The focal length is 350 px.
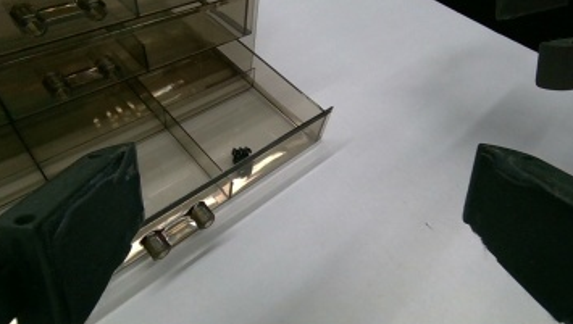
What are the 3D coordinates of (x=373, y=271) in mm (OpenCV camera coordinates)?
(46, 58, 186)

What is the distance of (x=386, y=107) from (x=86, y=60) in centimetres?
20.5

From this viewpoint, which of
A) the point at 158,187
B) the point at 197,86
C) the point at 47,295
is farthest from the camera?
the point at 197,86

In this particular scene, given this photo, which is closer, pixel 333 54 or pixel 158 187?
pixel 158 187

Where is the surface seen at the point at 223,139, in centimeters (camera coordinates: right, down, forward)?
(-4.1, -1.5, 22.6)

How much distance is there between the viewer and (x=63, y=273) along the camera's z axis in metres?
0.06

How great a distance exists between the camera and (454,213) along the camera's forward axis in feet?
0.72

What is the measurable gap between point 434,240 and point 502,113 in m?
0.15

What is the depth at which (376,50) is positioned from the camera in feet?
1.06

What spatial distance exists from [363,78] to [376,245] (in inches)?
5.98

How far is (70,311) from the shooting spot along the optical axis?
2.50 inches

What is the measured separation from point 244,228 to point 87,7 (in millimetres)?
128

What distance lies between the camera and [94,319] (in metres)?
0.15

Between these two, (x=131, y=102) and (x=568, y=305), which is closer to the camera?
(x=568, y=305)

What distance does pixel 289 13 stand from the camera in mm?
340

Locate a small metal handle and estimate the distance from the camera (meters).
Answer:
[178, 231], 0.165 meters

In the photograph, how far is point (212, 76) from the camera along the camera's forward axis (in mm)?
261

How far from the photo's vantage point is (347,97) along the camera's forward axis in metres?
0.27
